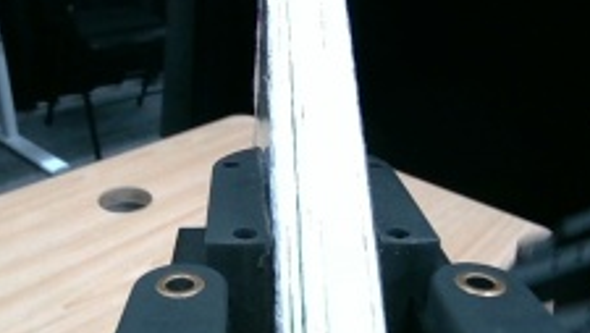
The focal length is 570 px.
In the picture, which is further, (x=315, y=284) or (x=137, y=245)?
(x=137, y=245)

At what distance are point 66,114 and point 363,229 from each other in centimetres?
230.9

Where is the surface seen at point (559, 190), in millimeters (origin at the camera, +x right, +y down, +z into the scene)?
(355, 33, 786)

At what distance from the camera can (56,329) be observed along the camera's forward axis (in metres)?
0.359

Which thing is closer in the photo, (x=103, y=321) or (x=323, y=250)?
(x=323, y=250)

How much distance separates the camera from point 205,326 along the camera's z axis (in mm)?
64

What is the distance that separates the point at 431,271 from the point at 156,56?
206.2 centimetres

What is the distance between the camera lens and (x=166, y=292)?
0.071m

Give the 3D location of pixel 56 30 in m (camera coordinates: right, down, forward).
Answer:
(-0.885, -0.504, 2.090)

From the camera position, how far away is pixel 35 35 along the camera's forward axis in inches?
80.79

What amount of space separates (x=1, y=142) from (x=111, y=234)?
1.695m

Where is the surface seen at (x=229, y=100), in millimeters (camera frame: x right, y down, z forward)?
(-170, -166, 1469)

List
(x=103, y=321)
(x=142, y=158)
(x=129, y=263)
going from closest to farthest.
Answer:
(x=103, y=321)
(x=129, y=263)
(x=142, y=158)

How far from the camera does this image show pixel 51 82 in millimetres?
2119

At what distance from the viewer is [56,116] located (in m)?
2.164

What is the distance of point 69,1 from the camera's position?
1732 mm

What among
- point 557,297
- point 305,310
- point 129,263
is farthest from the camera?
point 129,263

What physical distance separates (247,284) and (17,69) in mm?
2227

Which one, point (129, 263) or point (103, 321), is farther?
point (129, 263)

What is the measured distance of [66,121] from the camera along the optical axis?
2.122 metres

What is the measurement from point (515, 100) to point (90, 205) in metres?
0.576

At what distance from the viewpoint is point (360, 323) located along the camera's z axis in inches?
2.73
